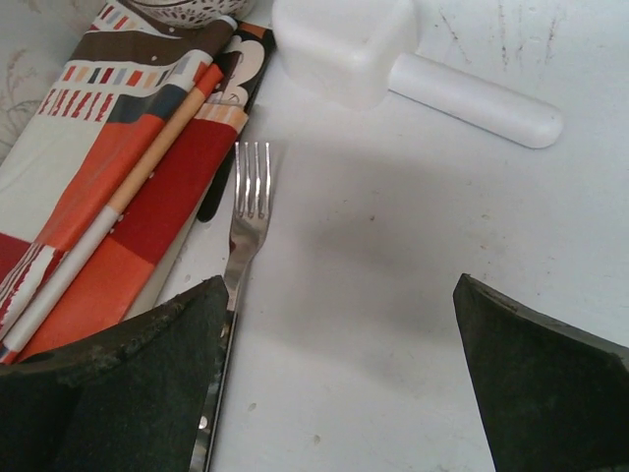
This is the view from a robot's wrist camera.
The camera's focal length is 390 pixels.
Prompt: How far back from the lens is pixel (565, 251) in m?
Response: 0.196 m

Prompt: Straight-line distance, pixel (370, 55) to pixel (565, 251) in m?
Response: 0.147 m

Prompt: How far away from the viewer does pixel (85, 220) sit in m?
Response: 0.221 m

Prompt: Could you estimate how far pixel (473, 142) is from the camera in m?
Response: 0.224 m

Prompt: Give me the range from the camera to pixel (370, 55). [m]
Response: 0.212 m

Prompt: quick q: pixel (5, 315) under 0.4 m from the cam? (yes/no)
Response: Yes

